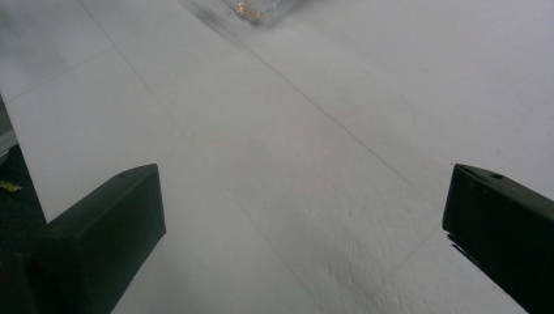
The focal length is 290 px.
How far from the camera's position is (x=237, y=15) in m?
0.281

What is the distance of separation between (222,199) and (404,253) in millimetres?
115

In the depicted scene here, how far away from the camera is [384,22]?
25.9 cm

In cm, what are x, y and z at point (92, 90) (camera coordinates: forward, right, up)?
(24.9, -16.3, 5.8)

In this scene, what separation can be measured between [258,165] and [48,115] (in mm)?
190

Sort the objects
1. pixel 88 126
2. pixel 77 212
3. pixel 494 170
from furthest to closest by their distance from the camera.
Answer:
1. pixel 88 126
2. pixel 494 170
3. pixel 77 212

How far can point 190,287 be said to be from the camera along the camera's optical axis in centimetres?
16.4

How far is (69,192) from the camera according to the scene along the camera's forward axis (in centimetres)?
20.3

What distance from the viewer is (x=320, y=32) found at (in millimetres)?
259

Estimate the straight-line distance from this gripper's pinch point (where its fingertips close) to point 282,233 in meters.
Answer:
0.074

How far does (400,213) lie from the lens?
0.570 feet

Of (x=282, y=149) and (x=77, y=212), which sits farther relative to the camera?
(x=282, y=149)

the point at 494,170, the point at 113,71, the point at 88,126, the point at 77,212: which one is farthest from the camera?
the point at 113,71

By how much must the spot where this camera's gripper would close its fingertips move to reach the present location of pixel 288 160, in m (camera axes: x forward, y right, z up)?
(0.086, -0.001, 0.004)

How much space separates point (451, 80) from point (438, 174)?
0.283ft

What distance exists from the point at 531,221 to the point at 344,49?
21.2cm

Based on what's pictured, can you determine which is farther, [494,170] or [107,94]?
[107,94]

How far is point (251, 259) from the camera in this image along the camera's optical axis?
0.168 metres

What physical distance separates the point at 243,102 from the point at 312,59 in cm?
7.2

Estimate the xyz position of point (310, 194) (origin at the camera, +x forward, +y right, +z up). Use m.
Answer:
(0.185, 0.022, -0.024)

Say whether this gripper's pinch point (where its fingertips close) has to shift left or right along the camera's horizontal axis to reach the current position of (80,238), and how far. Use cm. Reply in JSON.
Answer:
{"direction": "left", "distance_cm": 4.7}

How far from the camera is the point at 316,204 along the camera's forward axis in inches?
7.12

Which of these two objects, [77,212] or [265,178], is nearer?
[77,212]

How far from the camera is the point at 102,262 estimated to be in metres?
0.061

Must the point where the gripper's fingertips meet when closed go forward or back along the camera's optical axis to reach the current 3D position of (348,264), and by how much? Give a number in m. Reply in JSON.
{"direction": "forward", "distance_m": 0.050}

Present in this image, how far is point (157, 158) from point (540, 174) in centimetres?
25.6

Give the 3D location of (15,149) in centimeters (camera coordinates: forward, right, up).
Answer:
(22.9, -21.2, 0.6)
